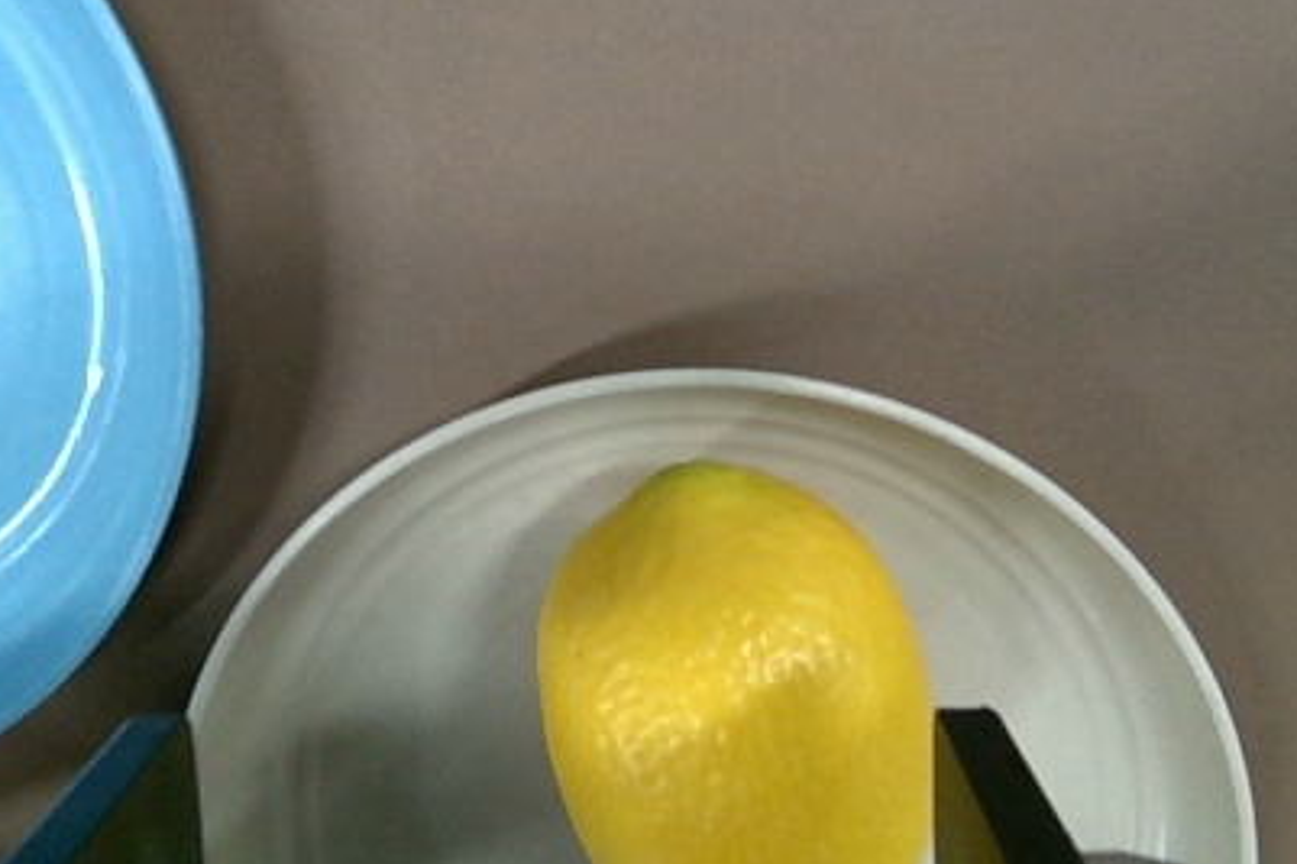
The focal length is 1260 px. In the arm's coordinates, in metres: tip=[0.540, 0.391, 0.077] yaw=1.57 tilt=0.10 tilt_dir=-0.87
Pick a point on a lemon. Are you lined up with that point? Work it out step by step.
Lemon: pixel (732, 681)
Spot straight below the gripper: (597, 610)
Error right in the picture ~ 0.022 m
Error up in the picture ~ -0.007 m
Picture right, in the arm's axes = (cos(yaw), sin(yaw)) = (cos(1.57), sin(1.57)) = (0.001, 1.000)
Picture up, in the arm's axes = (-sin(yaw), cos(yaw)) = (-1.000, 0.001)
Move = error right * picture right + error up * picture up = 0.022 * (0.001, 1.000) + (-0.007) * (-1.000, 0.001) = (0.007, 0.022) m
Target = tip + move = (0.540, 0.391) + (0.007, 0.022) = (0.547, 0.413) m
Distance to move = sqrt(0.007**2 + 0.022**2) = 0.023 m
Lined up (within 0.02 m)? 0.023 >= 0.02, so no
